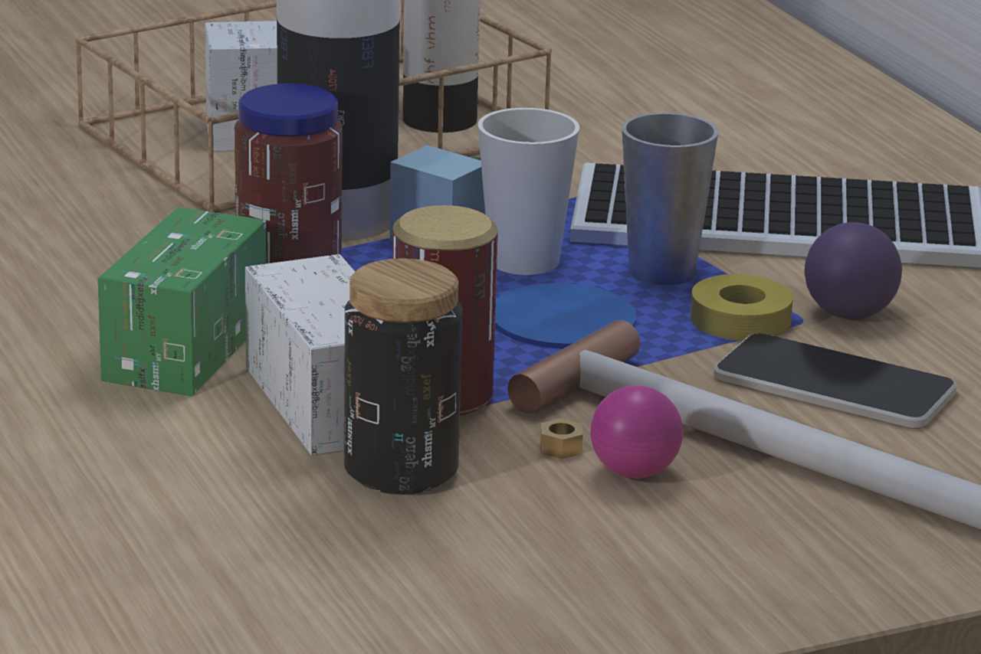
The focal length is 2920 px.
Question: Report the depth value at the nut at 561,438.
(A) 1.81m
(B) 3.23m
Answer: A

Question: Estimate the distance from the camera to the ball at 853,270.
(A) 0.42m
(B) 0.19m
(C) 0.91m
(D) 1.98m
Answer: D

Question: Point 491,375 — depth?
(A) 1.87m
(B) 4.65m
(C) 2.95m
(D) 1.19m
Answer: A

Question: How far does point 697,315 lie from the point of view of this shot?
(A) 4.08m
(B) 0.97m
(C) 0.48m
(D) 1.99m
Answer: D

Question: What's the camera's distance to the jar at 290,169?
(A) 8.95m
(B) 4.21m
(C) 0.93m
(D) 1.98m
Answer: D

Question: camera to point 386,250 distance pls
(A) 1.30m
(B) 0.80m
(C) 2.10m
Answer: C

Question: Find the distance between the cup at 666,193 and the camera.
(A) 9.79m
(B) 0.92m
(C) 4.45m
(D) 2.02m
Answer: D

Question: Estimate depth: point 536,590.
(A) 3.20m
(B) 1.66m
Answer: B

